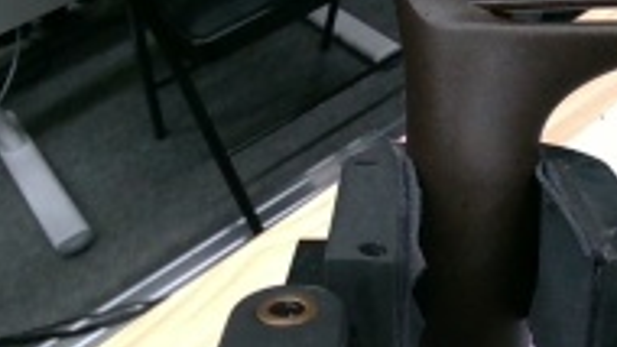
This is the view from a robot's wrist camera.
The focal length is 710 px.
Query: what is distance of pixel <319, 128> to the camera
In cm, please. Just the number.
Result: 145.5
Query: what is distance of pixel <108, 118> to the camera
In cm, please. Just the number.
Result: 165.6
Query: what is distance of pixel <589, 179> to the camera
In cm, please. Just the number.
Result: 9.2
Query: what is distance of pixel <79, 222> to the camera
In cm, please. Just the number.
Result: 137.2
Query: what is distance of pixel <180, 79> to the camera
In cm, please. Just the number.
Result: 108.8
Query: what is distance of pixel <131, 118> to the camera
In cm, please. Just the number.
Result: 163.9
